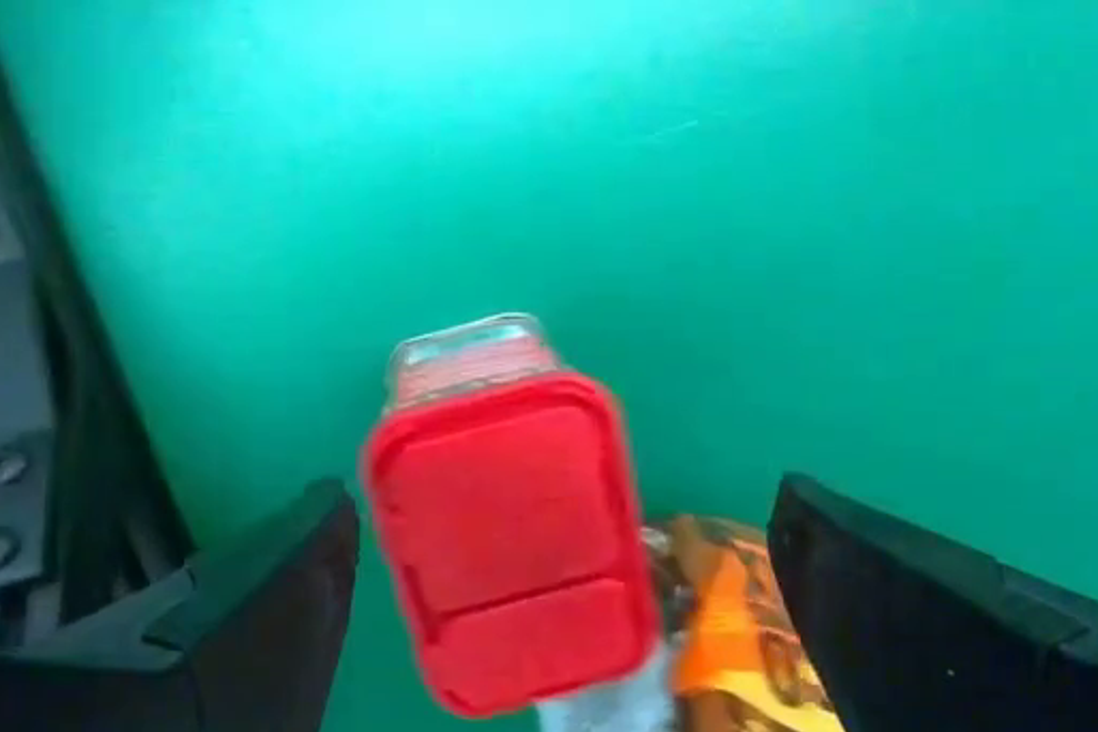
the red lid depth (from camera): 12.6 cm
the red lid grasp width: 4.7 cm
